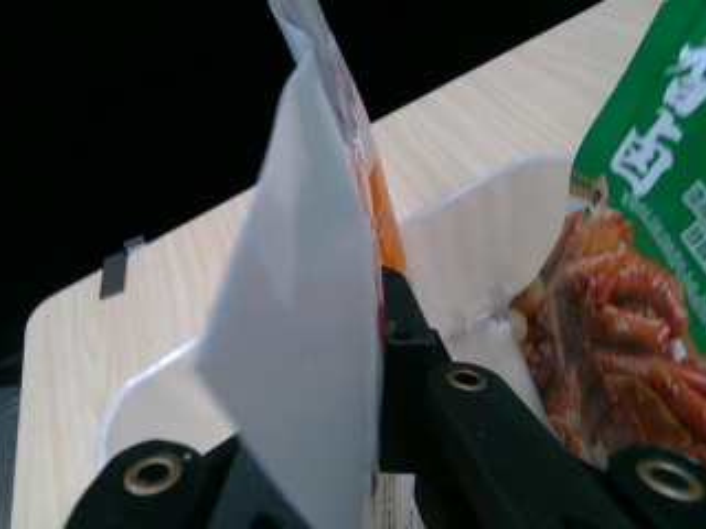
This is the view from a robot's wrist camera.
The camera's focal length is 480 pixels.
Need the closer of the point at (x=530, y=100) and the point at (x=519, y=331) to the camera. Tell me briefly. The point at (x=519, y=331), by the look of it.
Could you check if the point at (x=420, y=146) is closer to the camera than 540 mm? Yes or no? Yes.
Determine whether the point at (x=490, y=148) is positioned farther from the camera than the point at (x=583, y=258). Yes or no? Yes.
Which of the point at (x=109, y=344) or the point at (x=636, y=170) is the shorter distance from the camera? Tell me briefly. Looks like the point at (x=636, y=170).
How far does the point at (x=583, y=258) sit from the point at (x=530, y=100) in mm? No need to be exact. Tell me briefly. Best guess: 220 mm.
